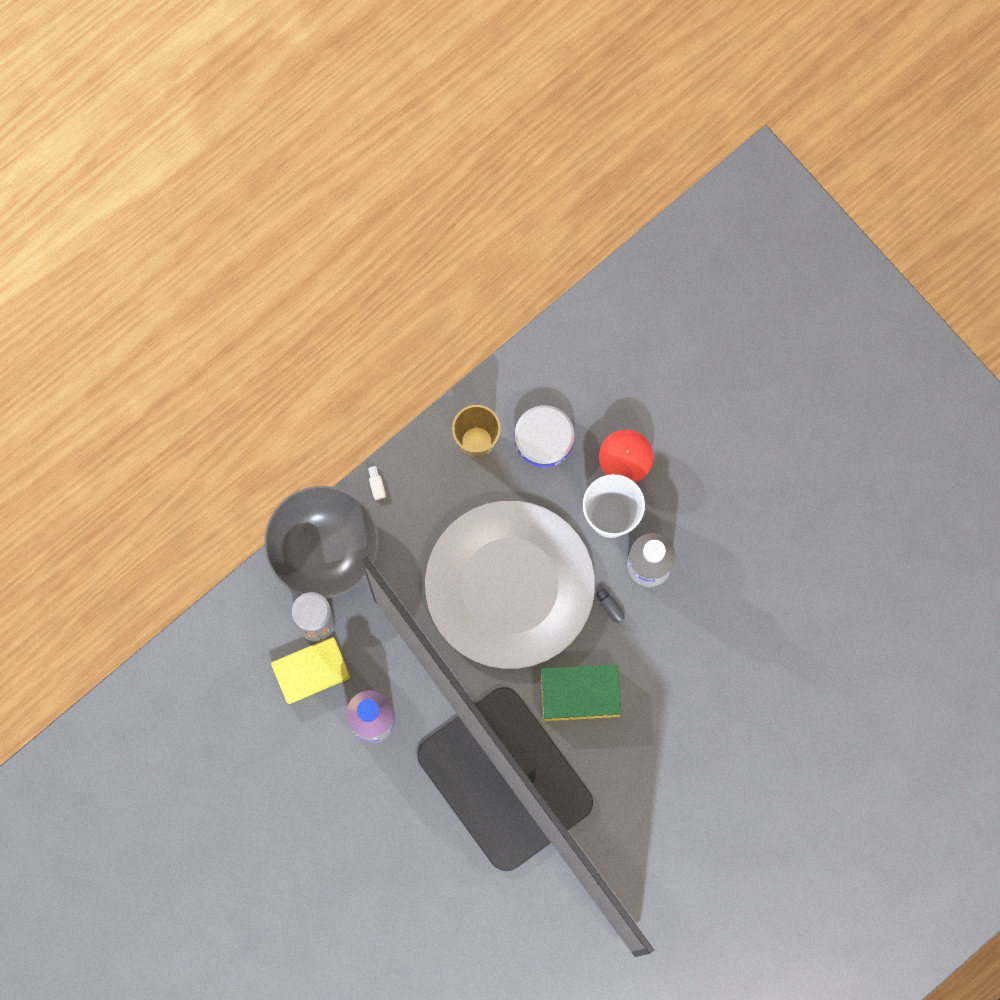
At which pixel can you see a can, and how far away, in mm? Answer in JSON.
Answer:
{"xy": [313, 617], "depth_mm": 3807}

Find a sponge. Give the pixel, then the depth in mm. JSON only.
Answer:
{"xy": [580, 692], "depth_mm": 3887}

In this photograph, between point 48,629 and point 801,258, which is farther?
point 48,629

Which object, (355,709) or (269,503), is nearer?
(355,709)

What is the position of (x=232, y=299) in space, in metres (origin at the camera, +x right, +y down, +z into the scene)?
(-0.478, -0.358, 4.958)

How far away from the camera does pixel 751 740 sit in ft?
12.835

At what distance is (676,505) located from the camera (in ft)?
13.025

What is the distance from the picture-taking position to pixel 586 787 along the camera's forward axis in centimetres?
389.2

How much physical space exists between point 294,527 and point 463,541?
0.792ft

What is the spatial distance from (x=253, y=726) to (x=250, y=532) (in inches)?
39.73

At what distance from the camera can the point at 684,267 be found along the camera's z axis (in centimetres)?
403.1

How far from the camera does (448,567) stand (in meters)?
3.943

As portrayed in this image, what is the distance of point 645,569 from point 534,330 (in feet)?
1.351

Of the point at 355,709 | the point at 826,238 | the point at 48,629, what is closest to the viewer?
the point at 355,709

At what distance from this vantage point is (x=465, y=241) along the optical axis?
4977mm

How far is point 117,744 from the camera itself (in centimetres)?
391.0

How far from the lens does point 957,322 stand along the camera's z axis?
4.952 metres

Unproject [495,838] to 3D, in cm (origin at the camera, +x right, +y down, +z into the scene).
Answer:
(-0.6, 47.3, 387.8)

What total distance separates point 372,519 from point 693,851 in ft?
2.123
